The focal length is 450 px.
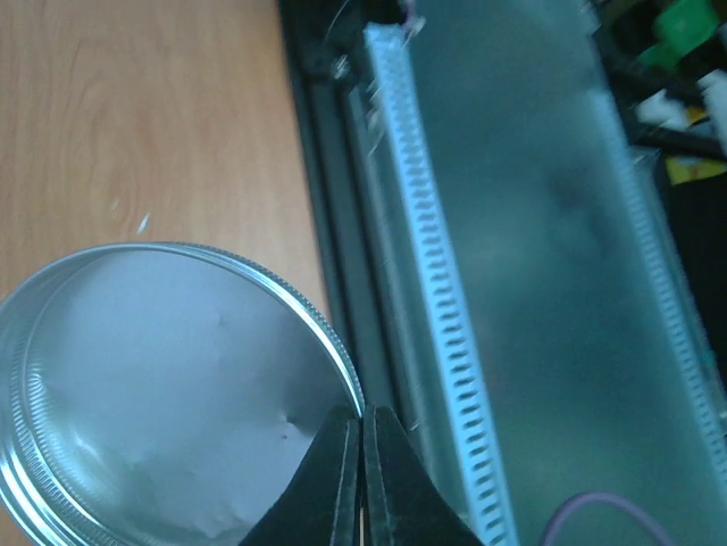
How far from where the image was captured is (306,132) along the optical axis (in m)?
0.353

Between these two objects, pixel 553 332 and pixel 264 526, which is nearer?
pixel 264 526

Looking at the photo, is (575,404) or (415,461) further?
(575,404)

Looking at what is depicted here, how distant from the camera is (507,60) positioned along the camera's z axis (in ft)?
1.754

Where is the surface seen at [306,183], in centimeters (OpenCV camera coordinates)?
(-4.1, -7.0, 34.2)

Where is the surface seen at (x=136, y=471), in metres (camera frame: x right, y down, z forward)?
(-0.051, 0.045, 0.102)

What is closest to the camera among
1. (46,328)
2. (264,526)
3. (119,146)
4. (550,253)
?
(264,526)

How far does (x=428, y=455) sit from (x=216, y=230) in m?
0.222

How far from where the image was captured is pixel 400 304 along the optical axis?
0.354m

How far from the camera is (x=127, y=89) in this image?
292mm

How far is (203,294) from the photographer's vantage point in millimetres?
90

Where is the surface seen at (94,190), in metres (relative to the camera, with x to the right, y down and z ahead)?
(-0.160, -0.051, 0.266)

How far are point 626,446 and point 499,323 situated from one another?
7.75 inches

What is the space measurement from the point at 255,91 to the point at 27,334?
0.962 feet

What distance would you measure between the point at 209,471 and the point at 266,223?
9.11 inches

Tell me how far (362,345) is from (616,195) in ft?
1.458

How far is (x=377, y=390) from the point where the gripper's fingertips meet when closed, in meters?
0.233

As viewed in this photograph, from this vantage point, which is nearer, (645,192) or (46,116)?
(46,116)

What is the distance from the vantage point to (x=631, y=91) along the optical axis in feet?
2.255

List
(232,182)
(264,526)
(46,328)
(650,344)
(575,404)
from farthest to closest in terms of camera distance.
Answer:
(650,344) > (575,404) > (232,182) > (46,328) > (264,526)

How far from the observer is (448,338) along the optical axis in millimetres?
368

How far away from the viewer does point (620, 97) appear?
66.4cm

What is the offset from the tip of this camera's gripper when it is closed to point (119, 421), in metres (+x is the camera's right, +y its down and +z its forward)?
(-0.054, -0.002, 0.004)

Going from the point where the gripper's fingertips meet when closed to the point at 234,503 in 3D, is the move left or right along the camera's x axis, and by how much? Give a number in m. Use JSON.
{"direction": "left", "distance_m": 0.030}

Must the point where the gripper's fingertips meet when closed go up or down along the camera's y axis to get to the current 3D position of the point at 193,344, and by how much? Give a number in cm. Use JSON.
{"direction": "up", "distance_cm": 2.0}

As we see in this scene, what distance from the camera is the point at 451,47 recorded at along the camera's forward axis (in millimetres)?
486

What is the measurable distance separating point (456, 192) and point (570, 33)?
41.0cm
